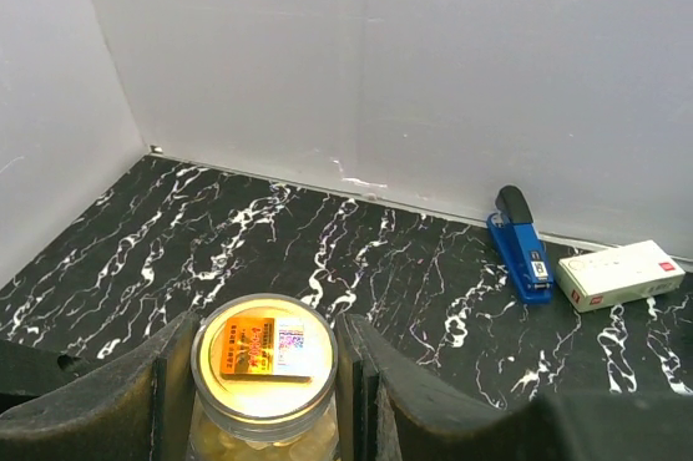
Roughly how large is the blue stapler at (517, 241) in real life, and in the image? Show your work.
Real size ≈ 14.5 cm
Edge pixels: (498, 194), (542, 302)
Apparent size = √((542 − 498)² + (302 − 194)²) = 117 px
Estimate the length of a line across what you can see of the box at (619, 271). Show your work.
Real size ≈ 6.1 cm
Edge pixels: (614, 247), (625, 300)
Apparent size = √((625 − 614)² + (300 − 247)²) = 54 px
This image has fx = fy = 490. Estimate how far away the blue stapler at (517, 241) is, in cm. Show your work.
Depth = focal length × real size ÷ apparent size = 490 × 14.5 ÷ 117 = 60.7 cm
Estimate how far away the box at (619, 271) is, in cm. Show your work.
Depth = focal length × real size ÷ apparent size = 490 × 6.1 ÷ 54 = 55.4 cm
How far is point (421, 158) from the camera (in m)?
0.66
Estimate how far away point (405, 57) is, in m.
0.58
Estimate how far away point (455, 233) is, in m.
0.64
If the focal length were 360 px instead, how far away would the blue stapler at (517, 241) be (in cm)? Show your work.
Depth = focal length × real size ÷ apparent size = 360 × 14.5 ÷ 117 = 44.6 cm
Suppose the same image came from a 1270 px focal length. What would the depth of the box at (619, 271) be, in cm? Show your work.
Depth = focal length × real size ÷ apparent size = 1270 × 6.1 ÷ 54 = 143.5 cm
